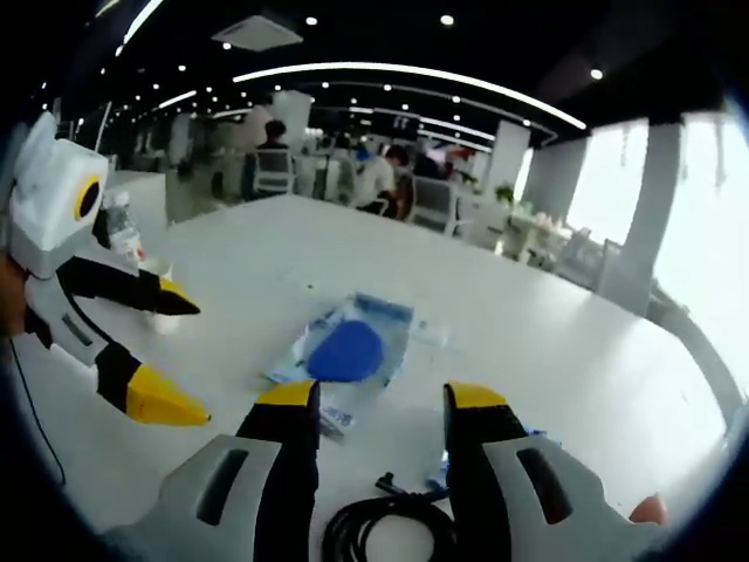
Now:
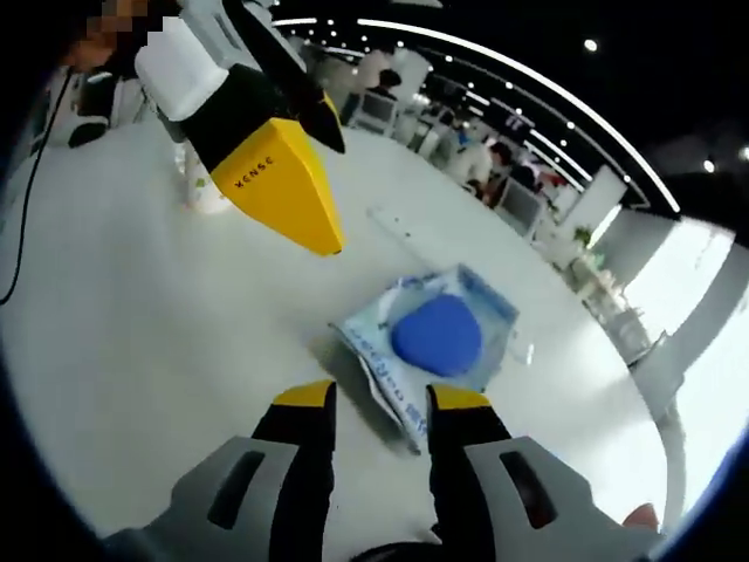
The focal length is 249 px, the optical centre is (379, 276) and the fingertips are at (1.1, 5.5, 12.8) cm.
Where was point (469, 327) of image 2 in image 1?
[369, 338]
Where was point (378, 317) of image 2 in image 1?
[295, 359]
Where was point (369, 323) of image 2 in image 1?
[288, 366]
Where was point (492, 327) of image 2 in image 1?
[390, 331]
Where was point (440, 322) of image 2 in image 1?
[344, 344]
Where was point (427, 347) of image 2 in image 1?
[337, 367]
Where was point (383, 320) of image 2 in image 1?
[299, 359]
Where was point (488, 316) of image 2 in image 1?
[386, 324]
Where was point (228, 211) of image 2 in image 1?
[175, 323]
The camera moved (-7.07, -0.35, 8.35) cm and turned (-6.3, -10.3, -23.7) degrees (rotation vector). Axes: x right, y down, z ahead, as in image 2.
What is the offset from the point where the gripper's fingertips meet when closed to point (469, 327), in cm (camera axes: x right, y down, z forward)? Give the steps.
Same point in image 1: (369, 338)
Lens distortion: too large to triangulate
Estimated depth ~ 23.0 cm
Right of the camera ~ 8.9 cm
Down from the camera ~ 5.0 cm
Offset = (right, down, depth) - fingertips = (8.9, 5.0, 23.0) - (1.1, 5.5, 12.8) = (7.8, -0.5, 10.2) cm
If I closed now, would that point be between the fingertips? no
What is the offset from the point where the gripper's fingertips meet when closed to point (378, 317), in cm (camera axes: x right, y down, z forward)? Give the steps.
Same point in image 1: (295, 359)
Lens distortion: too large to triangulate
Estimated depth ~ 19.0 cm
Right of the camera = (x - centre x) * depth / focal length = (378 - 379) * 19.0 / 249 = -0.1 cm
Down from the camera = (y - centre y) * depth / focal length = (317 - 276) * 19.0 / 249 = 3.1 cm
Offset = (right, down, depth) - fingertips = (-0.1, 3.1, 19.0) - (1.1, 5.5, 12.8) = (-1.2, -2.4, 6.2) cm
If I closed now, would that point be between the fingertips? no
